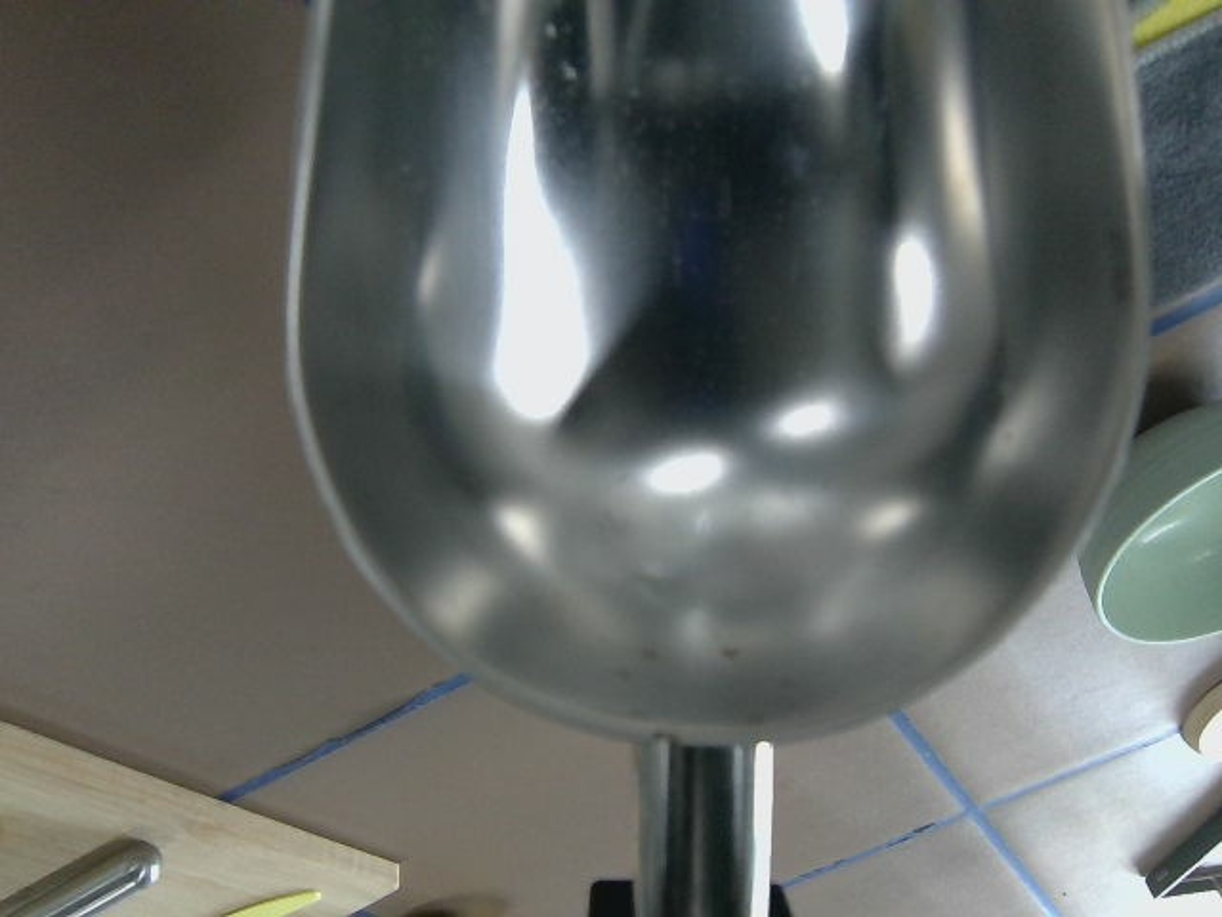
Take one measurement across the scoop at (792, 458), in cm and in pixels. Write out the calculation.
Actual size: about 9.9 cm
Edge pixels: (310, 458), (1116, 458)
Size in the image = 1116 - 310 = 806 px
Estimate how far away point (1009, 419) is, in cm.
10.0
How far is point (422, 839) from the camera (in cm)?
56.5
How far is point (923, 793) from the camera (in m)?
0.635
